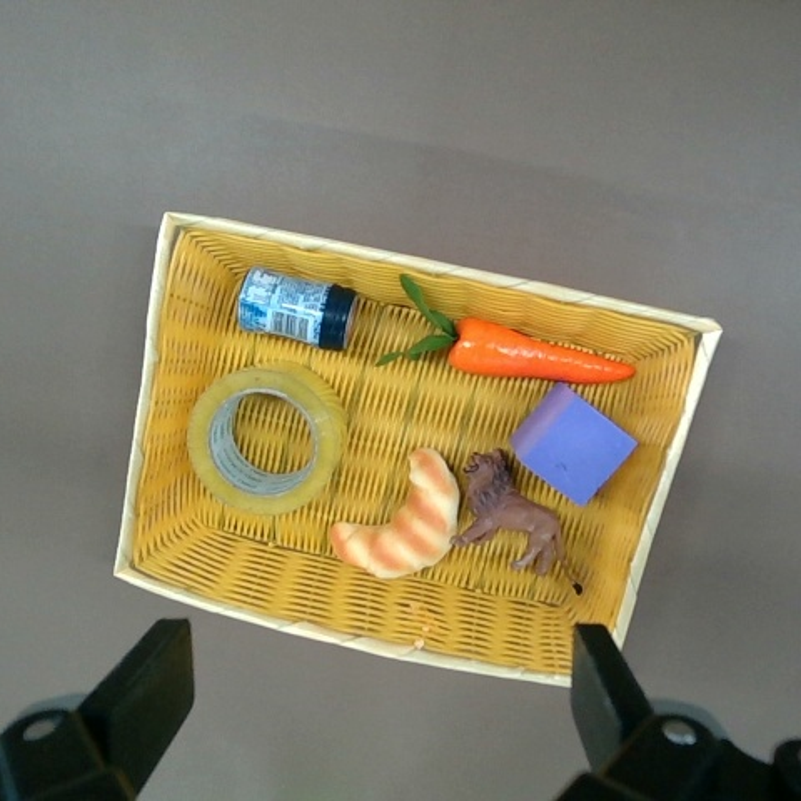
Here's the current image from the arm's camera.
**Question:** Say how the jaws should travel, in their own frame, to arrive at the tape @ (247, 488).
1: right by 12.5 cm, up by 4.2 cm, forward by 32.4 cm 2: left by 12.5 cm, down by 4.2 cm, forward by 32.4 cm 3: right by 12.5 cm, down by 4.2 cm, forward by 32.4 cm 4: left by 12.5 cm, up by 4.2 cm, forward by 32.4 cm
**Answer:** 2: left by 12.5 cm, down by 4.2 cm, forward by 32.4 cm

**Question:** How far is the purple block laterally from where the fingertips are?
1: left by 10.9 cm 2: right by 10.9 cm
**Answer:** 2: right by 10.9 cm

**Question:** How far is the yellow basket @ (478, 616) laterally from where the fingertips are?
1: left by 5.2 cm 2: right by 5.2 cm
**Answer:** 2: right by 5.2 cm

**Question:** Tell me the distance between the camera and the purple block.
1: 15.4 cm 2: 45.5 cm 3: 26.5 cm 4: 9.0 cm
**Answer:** 2: 45.5 cm

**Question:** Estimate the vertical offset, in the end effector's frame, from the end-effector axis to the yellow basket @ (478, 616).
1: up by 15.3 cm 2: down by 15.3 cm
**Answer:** 2: down by 15.3 cm

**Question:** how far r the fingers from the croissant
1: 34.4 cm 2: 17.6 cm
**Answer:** 1: 34.4 cm

